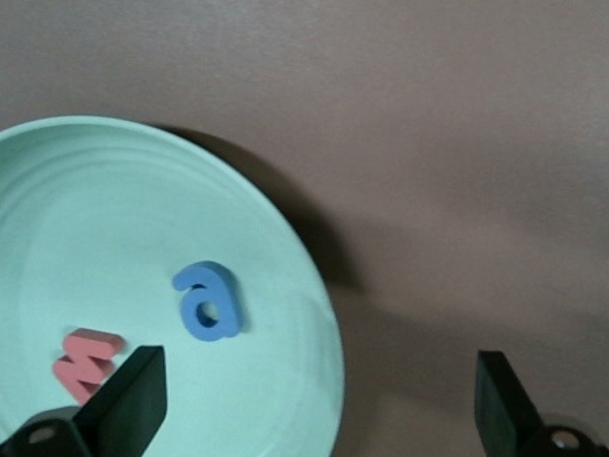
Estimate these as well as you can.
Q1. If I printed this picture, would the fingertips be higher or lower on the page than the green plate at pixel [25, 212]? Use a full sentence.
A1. The fingertips are lower in the picture.

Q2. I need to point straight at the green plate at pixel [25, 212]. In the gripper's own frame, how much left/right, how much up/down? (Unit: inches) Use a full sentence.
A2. The in-plane displacement from the gripper axis to the green plate at pixel [25, 212] amounts to 5.4 in left and 1.6 in up.

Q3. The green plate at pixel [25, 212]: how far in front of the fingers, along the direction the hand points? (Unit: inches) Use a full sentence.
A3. The approach depth from the fingertips to the green plate at pixel [25, 212] is about 2.9 in.

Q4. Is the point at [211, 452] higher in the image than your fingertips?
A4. No.

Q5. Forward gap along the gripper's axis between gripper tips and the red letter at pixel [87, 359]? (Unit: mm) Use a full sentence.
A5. In the pointing direction, the distance still to close between the jaws and the red letter at pixel [87, 359] is 68 mm.

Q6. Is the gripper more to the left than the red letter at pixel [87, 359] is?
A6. no

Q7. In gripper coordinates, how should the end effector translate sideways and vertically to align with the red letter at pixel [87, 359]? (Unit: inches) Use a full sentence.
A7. To line the gripper up with the red letter at pixel [87, 359] in its own frame, it should move 4.3 in left and 1.0 in down.

